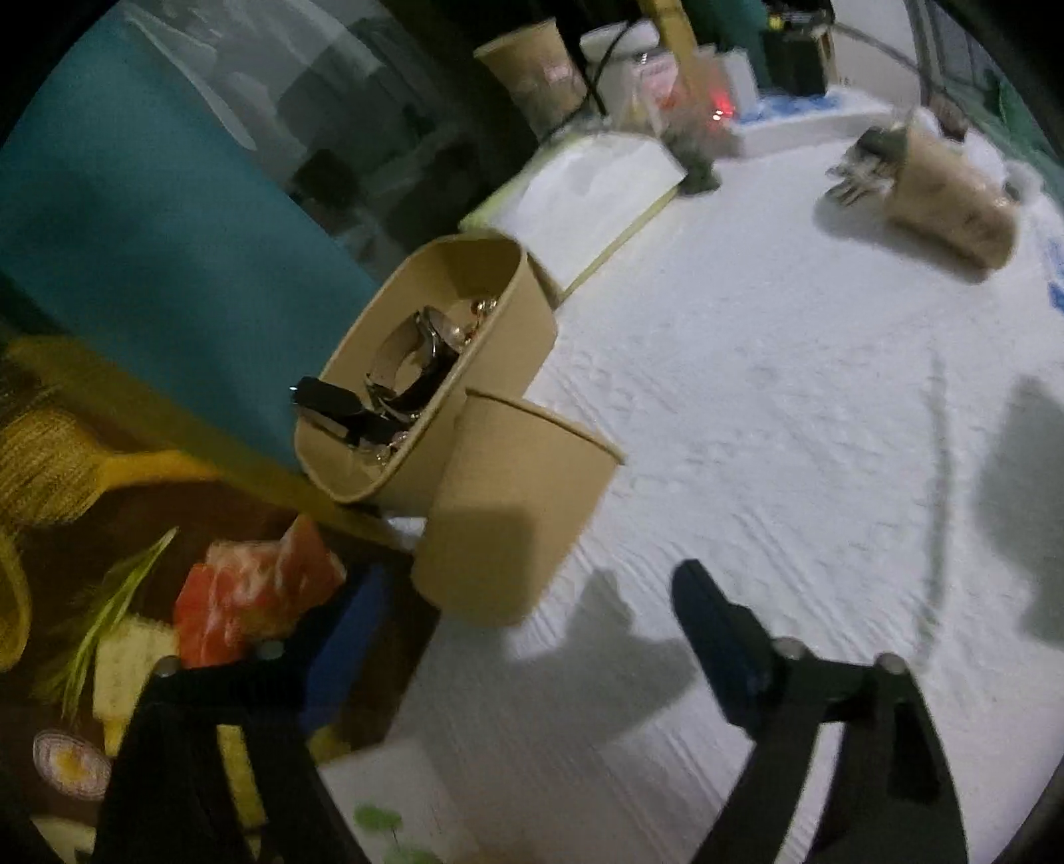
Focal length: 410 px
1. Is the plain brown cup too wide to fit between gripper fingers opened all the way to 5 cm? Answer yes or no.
yes
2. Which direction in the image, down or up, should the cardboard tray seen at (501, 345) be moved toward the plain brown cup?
down
